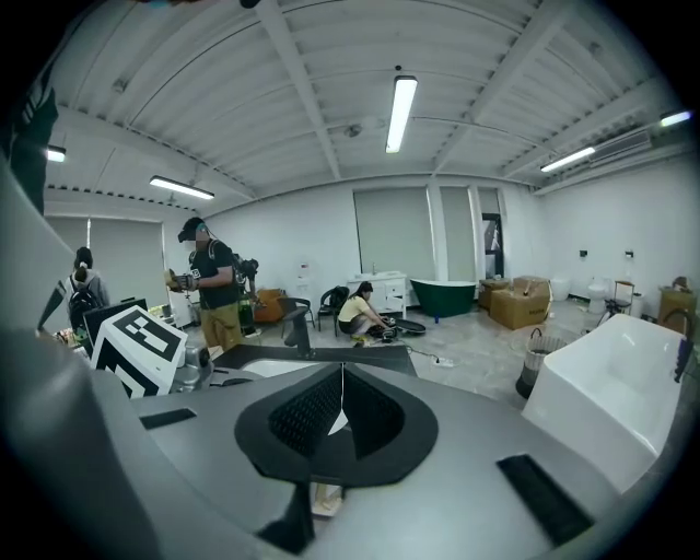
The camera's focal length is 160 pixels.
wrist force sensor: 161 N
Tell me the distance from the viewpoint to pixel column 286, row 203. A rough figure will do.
3.2m.
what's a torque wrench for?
It tightens a bolt or nut to a set torque.
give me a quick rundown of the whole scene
It's a wide fisheye view of a white-walled room with bathroom fixtures and cardboard boxes around the floor. Two people are standing on the left, and another is crouched near the middle over something on the floor. The gripper's dark and grey parts fill the bottom of the view.
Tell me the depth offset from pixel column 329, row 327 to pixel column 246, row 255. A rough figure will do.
0.6m.
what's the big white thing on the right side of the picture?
It's a white bathtub.
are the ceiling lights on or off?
The ceiling lights are on.
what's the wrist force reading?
161 N
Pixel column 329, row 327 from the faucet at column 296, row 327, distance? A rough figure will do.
2.3m.
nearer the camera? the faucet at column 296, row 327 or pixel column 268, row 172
The faucet at column 296, row 327.
